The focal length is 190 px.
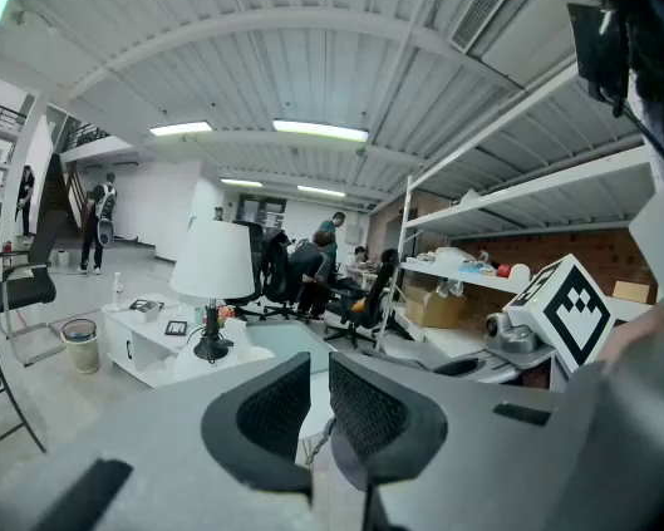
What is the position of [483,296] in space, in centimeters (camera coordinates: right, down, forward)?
(129.8, 27.1, 139.8)

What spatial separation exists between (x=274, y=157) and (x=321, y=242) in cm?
270.5

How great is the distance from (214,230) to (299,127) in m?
2.269

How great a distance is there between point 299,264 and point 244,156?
317.5cm

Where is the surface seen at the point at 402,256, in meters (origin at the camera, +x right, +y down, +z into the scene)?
(0.755, -0.092, 1.992)

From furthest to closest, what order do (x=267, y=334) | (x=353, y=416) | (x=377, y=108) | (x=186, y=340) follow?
(x=377, y=108) > (x=186, y=340) > (x=267, y=334) > (x=353, y=416)

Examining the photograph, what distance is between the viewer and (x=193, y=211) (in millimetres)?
3799

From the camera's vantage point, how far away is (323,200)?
16.663 feet

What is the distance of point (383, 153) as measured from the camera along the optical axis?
2.755 metres

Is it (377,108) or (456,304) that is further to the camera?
(377,108)

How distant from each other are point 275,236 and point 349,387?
78.39 inches

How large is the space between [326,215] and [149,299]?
15.291 feet

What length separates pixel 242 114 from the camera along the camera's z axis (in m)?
2.218

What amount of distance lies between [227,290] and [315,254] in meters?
1.704

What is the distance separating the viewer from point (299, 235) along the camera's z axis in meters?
5.161

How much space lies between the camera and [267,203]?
4.965 metres

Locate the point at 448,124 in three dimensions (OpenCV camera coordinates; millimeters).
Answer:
(1489, -1735, 1857)

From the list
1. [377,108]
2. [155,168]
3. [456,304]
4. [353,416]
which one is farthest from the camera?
[155,168]

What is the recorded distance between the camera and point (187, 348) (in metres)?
0.426

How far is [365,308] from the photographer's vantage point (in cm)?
184.6

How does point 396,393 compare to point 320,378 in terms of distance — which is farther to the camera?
point 320,378

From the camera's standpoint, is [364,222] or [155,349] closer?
[155,349]

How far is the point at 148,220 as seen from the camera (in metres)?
3.496
